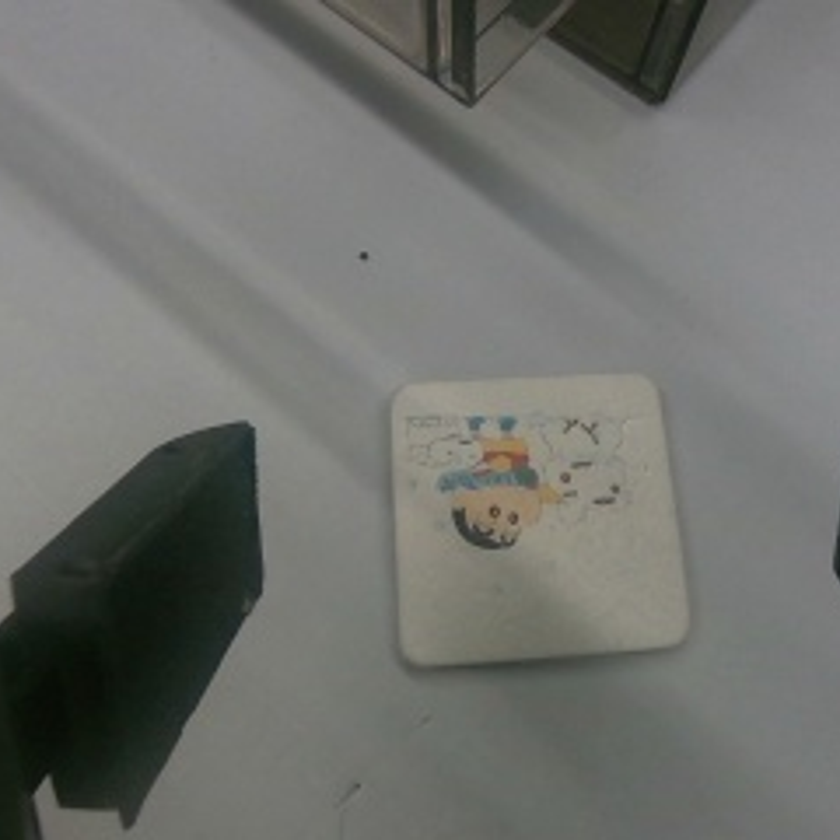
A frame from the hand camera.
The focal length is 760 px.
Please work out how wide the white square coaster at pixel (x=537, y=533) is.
roughly 5.8 centimetres
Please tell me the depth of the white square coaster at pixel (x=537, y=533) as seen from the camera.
roughly 15.7 centimetres
